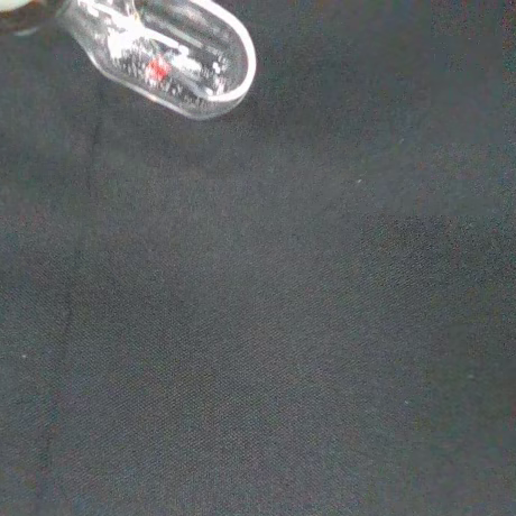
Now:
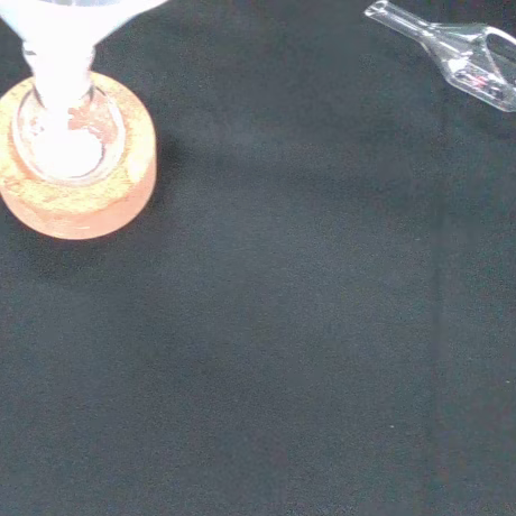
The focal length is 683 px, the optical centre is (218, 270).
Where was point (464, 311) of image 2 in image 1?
[96, 483]
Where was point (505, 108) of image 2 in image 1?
[194, 113]
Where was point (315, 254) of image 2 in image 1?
out of view
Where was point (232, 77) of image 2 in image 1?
out of view
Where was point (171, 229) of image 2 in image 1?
out of view
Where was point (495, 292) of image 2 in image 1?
[155, 438]
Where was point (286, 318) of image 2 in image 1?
out of view
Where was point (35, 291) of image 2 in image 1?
out of view
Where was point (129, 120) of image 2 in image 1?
out of view
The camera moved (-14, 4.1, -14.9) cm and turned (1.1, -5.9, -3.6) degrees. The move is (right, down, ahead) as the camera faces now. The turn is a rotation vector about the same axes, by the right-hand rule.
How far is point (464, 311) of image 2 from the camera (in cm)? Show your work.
Match in image 1: (96, 483)
Lens distortion: small
Without the rotation = (96, 483) rotated by (-1.1, 5.9, 3.6) degrees = (154, 489)
Shift in x = 154 - 464 = -310 px
Pixels from centre = 154 - 218 = -64 px
Depth = (focal length · move right - pixels from centre · move ahead) / shift = (683 · (-14) - (-64) · (-14.9)) / (-310) = (-9562 - 953.6) / (-310) = -10515.6 / (-310) = 33.9 cm
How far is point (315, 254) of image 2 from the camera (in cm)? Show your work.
Match in image 1: out of view, so can't triangulate
Depth by eye ≈ 34.5 cm
